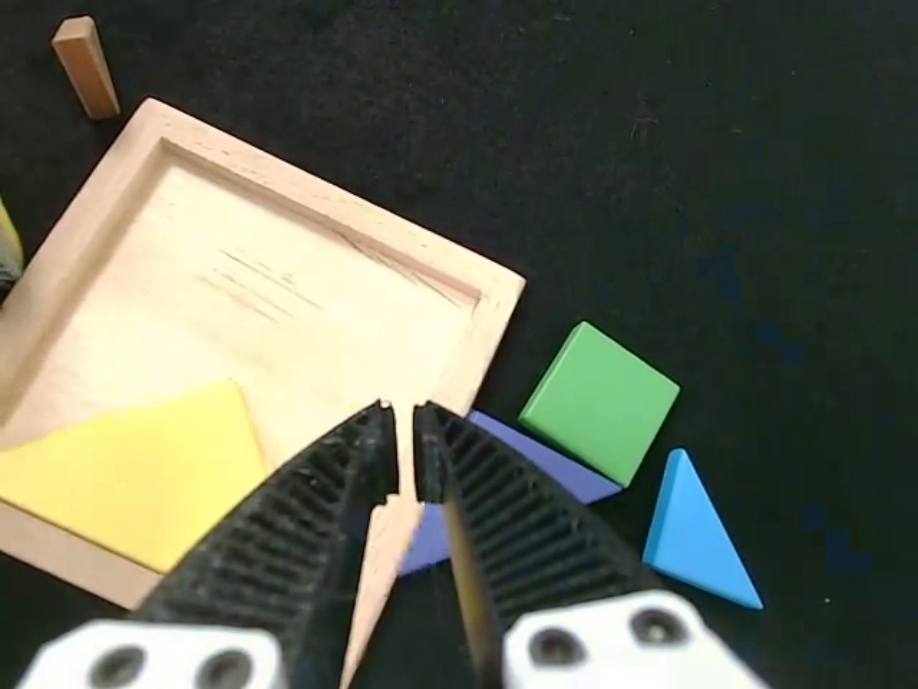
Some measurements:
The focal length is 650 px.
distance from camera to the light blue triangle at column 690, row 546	7.1 inches
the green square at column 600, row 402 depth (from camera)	7.4 inches
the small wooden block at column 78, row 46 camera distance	6.5 inches
